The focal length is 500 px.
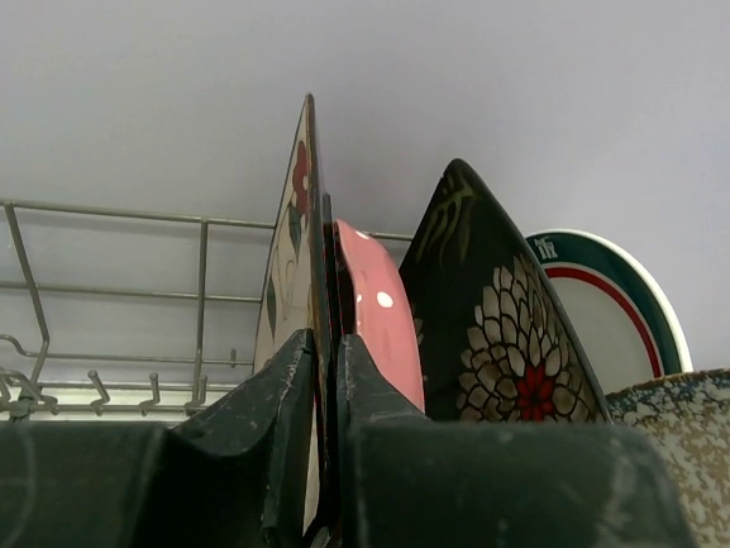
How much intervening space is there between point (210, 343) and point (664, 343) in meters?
0.299

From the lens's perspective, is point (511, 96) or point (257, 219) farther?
point (257, 219)

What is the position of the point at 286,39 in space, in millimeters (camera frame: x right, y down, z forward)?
(-40, -117, 250)

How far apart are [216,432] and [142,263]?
0.281 meters

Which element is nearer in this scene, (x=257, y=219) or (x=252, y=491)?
(x=252, y=491)

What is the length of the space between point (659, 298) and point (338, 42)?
0.199 metres

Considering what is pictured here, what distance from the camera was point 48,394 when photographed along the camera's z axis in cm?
33.3

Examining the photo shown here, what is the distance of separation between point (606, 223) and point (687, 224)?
69 millimetres

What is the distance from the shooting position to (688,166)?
350 mm

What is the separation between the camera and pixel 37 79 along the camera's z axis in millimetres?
239

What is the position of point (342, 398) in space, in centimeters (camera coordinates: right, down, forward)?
(-0.4, 2.3, 9.3)

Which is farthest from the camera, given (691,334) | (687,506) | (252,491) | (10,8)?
(691,334)

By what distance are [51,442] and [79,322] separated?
0.363m

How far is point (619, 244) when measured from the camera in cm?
39.1

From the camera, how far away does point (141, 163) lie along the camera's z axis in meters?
0.278

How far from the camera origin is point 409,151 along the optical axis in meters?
0.306

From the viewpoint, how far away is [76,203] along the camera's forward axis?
0.286 metres

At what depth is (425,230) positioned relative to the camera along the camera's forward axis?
322 millimetres

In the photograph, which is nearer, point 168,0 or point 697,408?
point 697,408

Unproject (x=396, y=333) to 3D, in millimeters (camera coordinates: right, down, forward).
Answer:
(12, 22, 185)

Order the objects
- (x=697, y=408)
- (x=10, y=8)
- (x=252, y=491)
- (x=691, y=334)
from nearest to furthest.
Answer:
(x=252, y=491)
(x=697, y=408)
(x=10, y=8)
(x=691, y=334)

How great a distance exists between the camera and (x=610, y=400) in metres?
0.210
